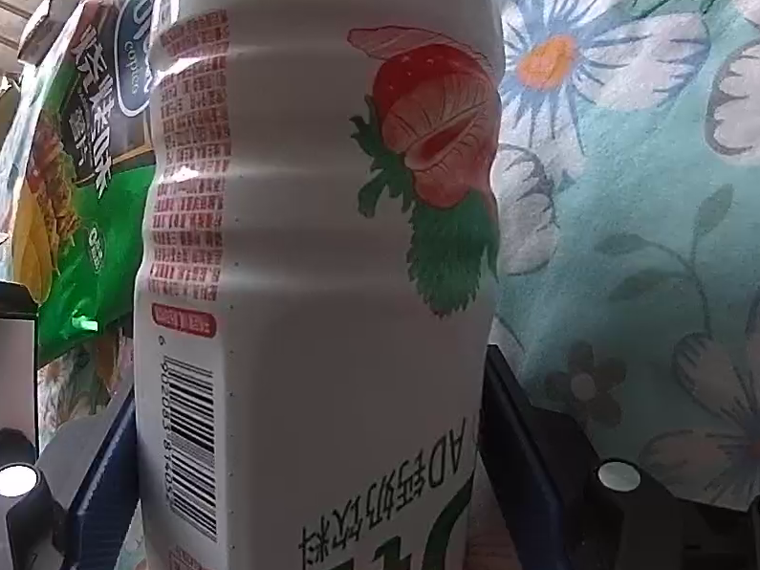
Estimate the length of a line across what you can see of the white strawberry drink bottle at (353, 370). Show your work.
True size: about 5.4 cm
Opposite edges: (135, 357), (482, 379)
Apparent size = sqrt((482 - 135)^2 + (379 - 357)^2) = 348 px
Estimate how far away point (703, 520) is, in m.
0.065
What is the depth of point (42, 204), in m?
0.278
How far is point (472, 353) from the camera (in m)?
0.084
